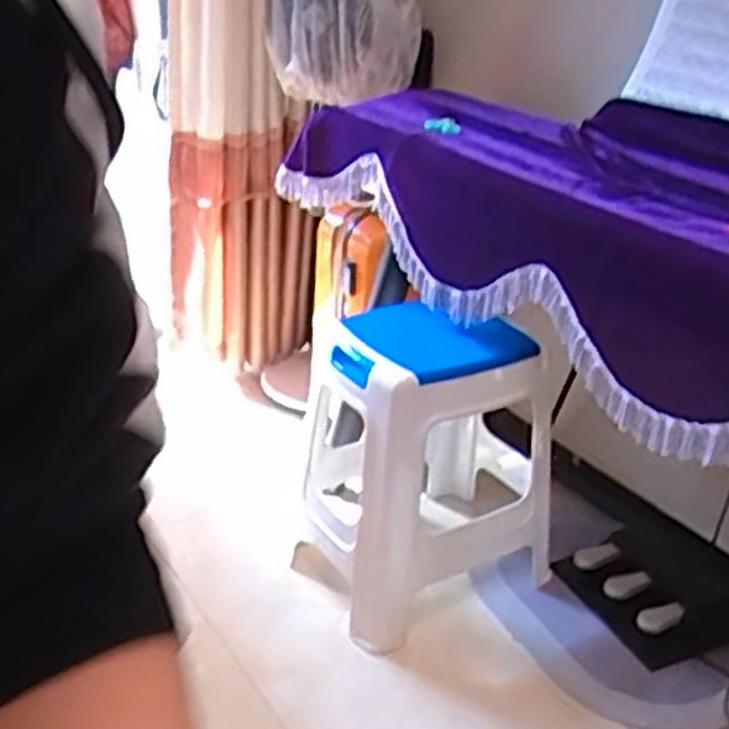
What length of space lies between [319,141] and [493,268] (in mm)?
490

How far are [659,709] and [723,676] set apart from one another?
127 mm

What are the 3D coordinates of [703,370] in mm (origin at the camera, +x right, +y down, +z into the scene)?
(459, 7, 1198)

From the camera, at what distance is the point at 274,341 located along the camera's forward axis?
7.740 feet

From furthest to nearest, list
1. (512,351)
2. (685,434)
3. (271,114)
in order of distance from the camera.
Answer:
(271,114) > (512,351) > (685,434)

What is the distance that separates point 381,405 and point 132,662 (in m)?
1.060

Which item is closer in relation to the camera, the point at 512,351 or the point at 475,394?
the point at 475,394

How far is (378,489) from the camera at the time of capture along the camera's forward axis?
1404 millimetres

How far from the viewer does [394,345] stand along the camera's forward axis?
1.611m

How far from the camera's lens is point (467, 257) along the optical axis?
1.436 meters

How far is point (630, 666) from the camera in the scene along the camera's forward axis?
57.27 inches

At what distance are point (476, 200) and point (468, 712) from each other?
810 millimetres

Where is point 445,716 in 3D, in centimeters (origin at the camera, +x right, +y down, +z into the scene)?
(12.6, 54.4, 138.4)

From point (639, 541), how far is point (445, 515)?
396 millimetres

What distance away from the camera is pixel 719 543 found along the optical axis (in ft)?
5.267

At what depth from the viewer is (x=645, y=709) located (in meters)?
1.386

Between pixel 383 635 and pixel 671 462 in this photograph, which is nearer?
pixel 383 635

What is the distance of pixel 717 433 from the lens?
3.478 ft

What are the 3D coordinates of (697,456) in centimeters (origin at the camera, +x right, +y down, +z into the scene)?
(41.4, 11.4, 109.8)

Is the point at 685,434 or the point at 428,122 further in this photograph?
the point at 428,122

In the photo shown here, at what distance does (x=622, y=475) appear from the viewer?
5.992 feet

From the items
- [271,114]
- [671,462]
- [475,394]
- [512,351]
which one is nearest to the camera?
[475,394]

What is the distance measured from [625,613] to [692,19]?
3.322ft
